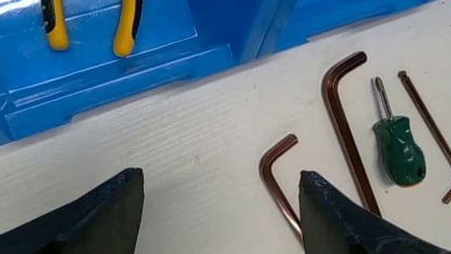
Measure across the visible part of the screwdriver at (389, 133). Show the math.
True size ~ 2.9 cm
Opposite edges: (377, 139), (410, 125)
Size in pixels = sqrt((410 - 377)**2 + (139 - 125)**2) = 36 px
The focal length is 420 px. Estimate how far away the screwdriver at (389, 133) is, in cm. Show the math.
Distance from the camera = focal length * true size / size in pixels = 420 * 2.9 / 36 = 33.8 cm
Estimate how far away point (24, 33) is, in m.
0.250
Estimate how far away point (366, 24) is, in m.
0.350
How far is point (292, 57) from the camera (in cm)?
32.7
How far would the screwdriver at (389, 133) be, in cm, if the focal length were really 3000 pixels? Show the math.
Distance from the camera = focal length * true size / size in pixels = 3000 * 2.9 / 36 = 241.7 cm
